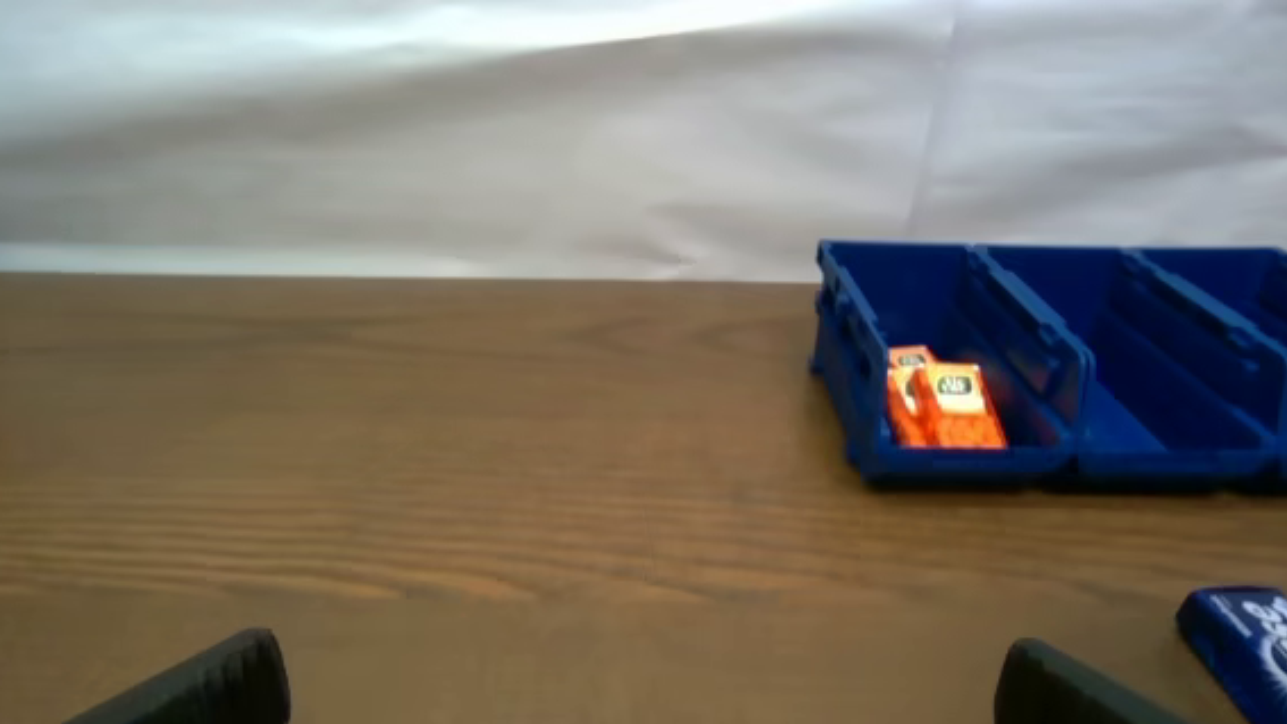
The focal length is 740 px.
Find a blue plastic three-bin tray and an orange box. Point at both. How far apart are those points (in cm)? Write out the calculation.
Blue plastic three-bin tray: at (1174, 359), depth ~ 41.1 cm
Orange box: at (956, 411), depth ~ 38.2 cm
Offset across the image ~ 14.0 cm
Depth offset = 41.1 - 38.2 = 2.9 cm
Straight-line distance = sqrt(offset across the image**2 + depth offset**2) = sqrt(14.0**2 + 2.9**2) = 14.3 cm
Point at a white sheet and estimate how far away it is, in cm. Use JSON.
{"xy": [307, 137], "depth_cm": 53.6}
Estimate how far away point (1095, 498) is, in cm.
37.7
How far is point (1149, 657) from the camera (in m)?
0.295
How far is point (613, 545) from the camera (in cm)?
34.9
